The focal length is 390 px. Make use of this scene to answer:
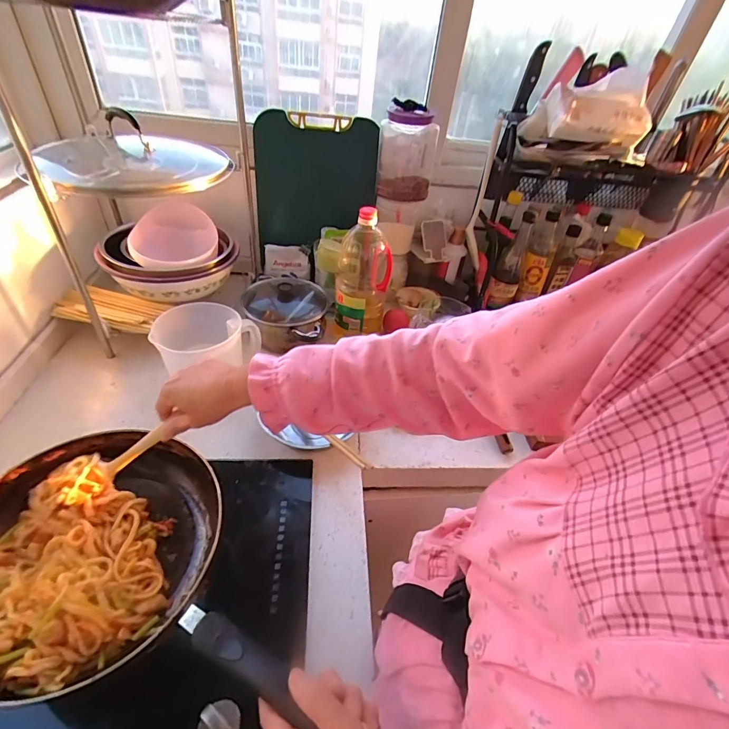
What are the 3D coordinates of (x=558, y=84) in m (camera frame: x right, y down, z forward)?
(0.394, -0.567, 0.788)

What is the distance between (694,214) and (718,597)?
1.187m

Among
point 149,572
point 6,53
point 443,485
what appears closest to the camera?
point 149,572

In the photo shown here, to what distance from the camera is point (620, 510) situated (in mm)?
197

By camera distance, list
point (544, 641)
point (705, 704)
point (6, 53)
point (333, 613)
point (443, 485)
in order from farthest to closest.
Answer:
point (6, 53) > point (443, 485) > point (333, 613) > point (544, 641) > point (705, 704)

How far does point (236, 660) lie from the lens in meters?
0.323

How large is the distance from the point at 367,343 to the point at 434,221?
0.650 m

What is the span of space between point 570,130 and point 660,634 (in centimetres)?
86.4

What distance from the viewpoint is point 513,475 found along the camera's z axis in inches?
12.23

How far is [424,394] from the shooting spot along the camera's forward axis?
1.237 ft

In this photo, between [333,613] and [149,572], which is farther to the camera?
[333,613]

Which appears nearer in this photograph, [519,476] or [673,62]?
[519,476]

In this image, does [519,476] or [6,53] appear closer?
[519,476]

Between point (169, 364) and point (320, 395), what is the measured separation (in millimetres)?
365

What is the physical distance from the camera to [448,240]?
0.978 metres

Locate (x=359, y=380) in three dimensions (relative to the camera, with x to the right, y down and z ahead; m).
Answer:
(-0.005, 0.015, 0.378)

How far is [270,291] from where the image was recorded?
901 mm

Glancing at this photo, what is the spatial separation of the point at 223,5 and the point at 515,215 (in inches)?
27.77

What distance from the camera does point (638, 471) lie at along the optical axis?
0.200 meters

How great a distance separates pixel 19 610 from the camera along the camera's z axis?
1.199ft

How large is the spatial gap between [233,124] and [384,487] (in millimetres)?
789

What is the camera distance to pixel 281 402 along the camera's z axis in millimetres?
401

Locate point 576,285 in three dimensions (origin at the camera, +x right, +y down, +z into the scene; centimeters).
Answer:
(13.6, -5.1, 25.0)
